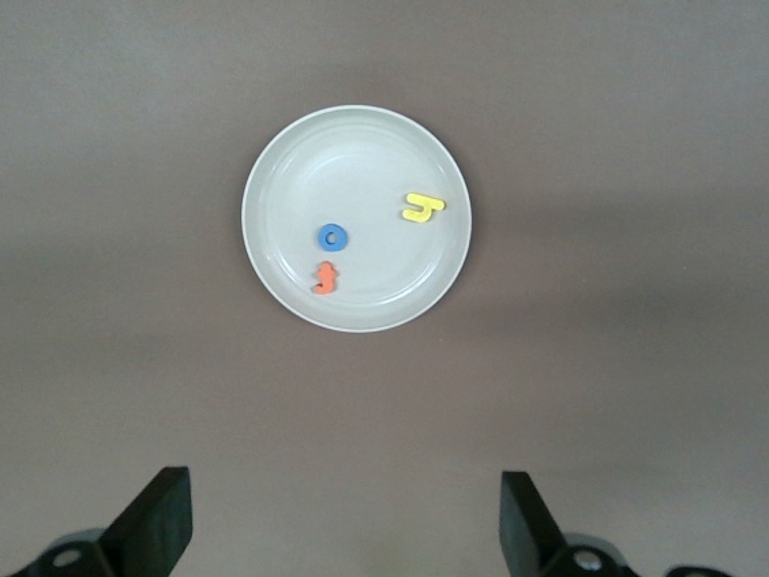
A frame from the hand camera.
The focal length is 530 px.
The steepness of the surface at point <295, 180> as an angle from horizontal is 13°.
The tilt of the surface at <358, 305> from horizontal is 18°.
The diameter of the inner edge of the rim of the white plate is 18.7 cm.
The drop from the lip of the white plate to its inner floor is 1.6 cm.
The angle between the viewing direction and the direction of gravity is 18°.
